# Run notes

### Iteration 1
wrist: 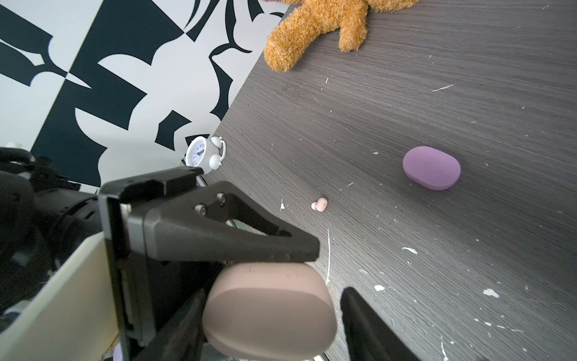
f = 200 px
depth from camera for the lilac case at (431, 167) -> Depth: 9.6 in.

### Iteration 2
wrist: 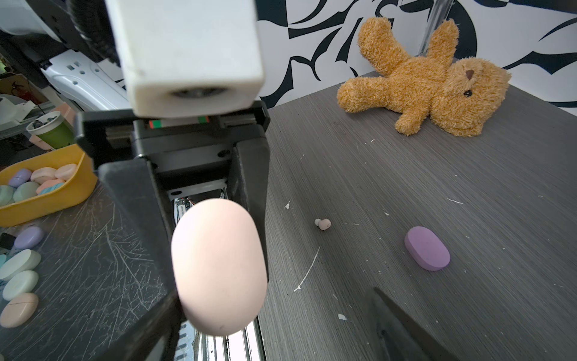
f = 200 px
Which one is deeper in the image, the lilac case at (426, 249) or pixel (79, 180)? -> Pixel (79, 180) is farther.

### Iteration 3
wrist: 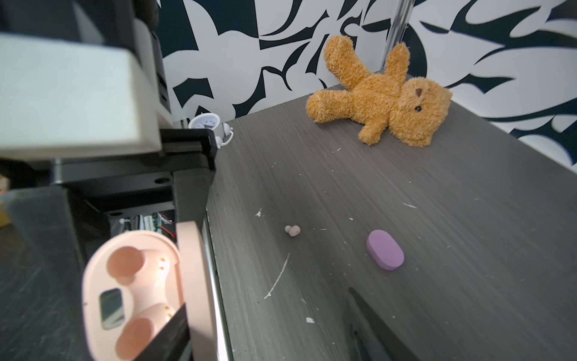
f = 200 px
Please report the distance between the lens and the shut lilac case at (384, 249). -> Maybe 12.5 in.
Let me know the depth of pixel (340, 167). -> It's about 18.1 in away.
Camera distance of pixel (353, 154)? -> Roughly 18.9 in from the viewpoint.

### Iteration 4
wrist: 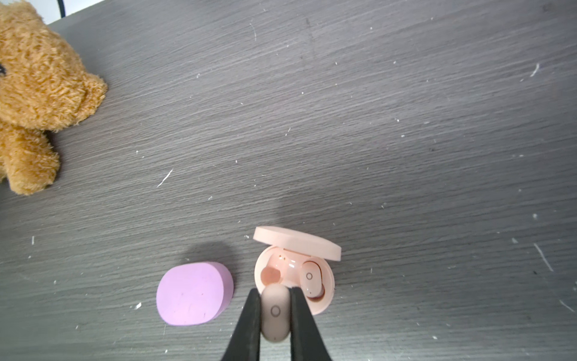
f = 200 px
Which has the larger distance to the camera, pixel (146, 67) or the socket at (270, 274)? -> Pixel (146, 67), by depth.
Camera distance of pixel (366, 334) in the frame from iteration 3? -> Maybe 2.7 in.

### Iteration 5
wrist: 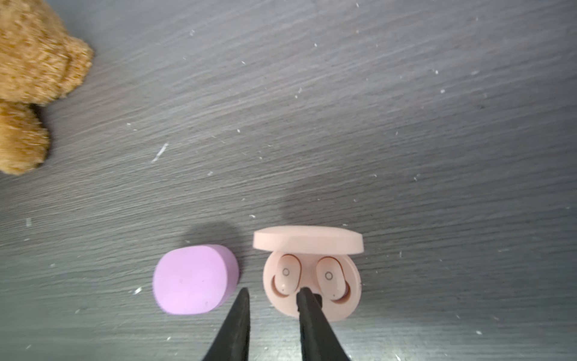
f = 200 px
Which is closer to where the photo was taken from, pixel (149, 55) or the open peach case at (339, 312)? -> The open peach case at (339, 312) is the nearer one.
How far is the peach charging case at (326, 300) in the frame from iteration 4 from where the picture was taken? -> Looks like 5.4 in.
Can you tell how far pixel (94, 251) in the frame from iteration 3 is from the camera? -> 3.5 in, roughly.
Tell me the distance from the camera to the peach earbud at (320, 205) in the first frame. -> The peach earbud at (320, 205) in the first frame sits about 12.9 in away.
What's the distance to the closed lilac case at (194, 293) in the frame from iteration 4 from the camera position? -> Its depth is about 6.0 in.
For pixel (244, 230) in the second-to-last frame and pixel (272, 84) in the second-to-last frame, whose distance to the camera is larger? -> That would be pixel (272, 84) in the second-to-last frame.
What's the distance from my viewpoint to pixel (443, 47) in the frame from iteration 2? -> I'd say 16.7 in.
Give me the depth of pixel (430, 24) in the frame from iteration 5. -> I'd estimate 5.9 in.
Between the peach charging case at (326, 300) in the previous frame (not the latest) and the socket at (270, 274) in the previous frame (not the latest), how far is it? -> The distance is about 1.7 in.
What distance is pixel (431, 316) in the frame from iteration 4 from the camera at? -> Pixel (431, 316) in the frame from iteration 4 sits about 5.4 in away.
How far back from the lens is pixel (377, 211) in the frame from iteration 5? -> Maybe 5.4 in.
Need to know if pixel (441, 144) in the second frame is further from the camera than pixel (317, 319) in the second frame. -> yes
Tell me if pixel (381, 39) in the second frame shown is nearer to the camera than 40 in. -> yes
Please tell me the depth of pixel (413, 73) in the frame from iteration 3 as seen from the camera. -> 27.0 in.
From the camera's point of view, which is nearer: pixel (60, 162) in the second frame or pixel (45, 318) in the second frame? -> pixel (45, 318) in the second frame
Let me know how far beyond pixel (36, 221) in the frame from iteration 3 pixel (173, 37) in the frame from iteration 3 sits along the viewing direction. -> Just about 16.0 in.
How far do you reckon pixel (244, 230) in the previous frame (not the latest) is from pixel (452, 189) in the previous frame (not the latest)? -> About 6.7 in, straight-line.
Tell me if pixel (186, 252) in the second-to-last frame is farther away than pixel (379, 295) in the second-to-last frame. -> yes
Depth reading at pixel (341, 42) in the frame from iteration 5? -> Around 6.5 in.
